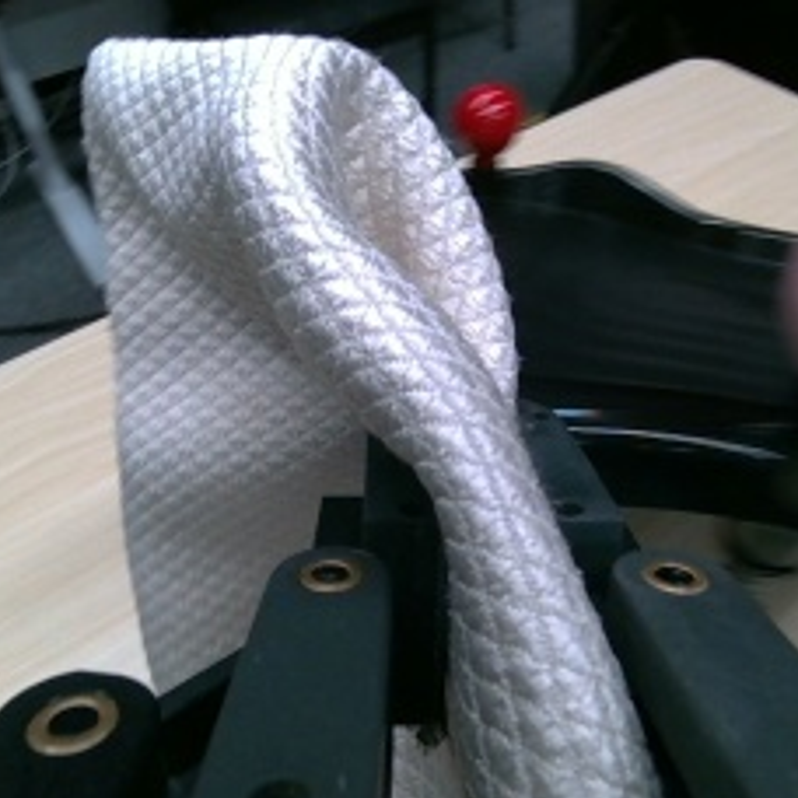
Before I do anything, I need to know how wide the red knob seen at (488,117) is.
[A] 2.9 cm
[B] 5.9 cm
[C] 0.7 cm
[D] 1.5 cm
A
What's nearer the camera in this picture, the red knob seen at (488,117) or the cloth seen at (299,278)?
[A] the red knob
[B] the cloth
B
